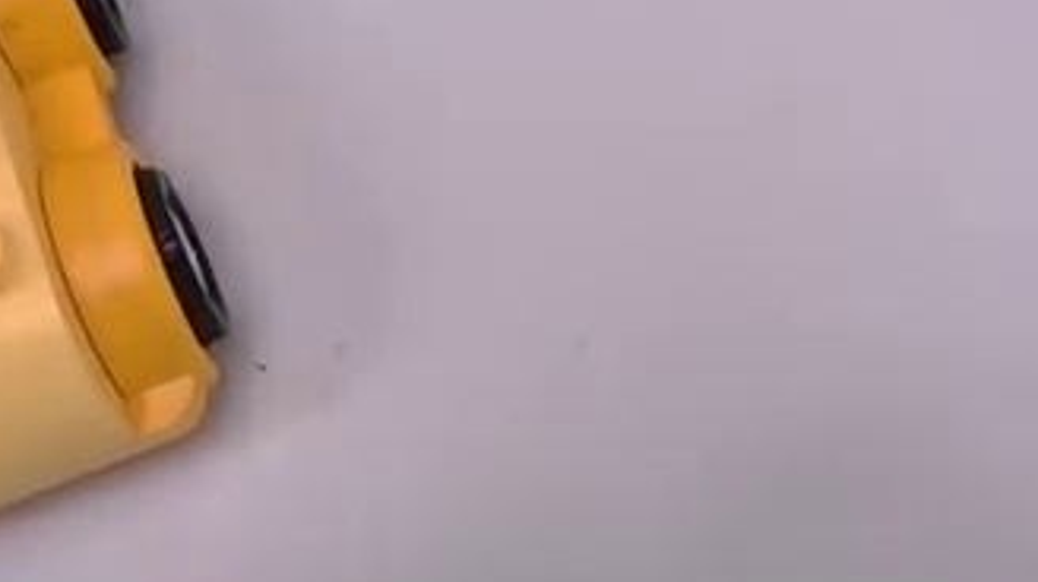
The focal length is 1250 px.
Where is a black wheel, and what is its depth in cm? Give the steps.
Position in the image: (175, 235)
Edge pixels: (148, 169), (217, 339)
Size in pixels = √((217 - 148)² + (339 - 169)²) = 183 px
True size ≈ 2.4 cm
Depth = focal length × true size / size in pixels = 1250 × 2.4 / 183 = 16.4 cm
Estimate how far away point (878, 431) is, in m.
0.187
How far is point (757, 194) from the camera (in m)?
0.196
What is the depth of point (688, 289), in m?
0.191
